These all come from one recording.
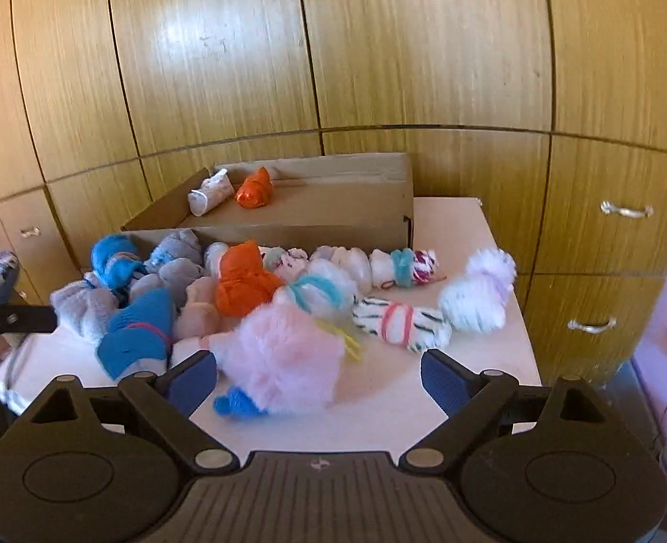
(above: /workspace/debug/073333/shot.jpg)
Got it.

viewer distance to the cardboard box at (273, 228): 32 cm
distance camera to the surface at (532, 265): 54 cm
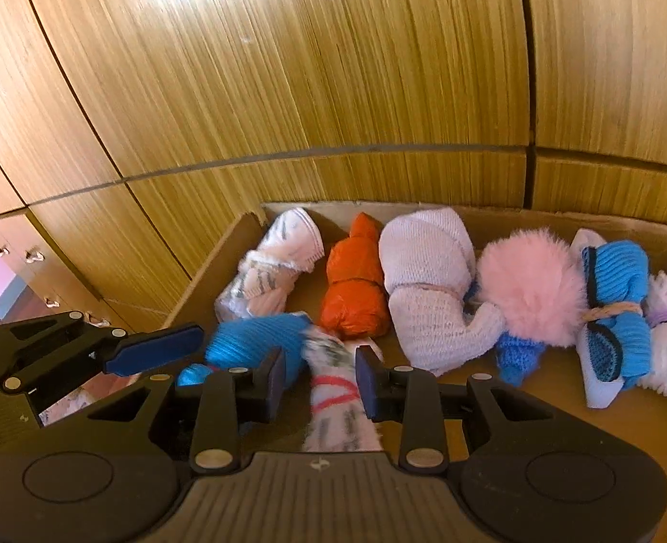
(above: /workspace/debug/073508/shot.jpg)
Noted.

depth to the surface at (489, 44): 13 cm
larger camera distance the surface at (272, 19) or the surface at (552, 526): the surface at (272, 19)
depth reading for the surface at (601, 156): 15 cm
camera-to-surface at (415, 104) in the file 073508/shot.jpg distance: 17 cm
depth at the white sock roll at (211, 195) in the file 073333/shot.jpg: 48 cm
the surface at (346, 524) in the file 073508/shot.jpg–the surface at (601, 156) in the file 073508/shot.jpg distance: 20 cm
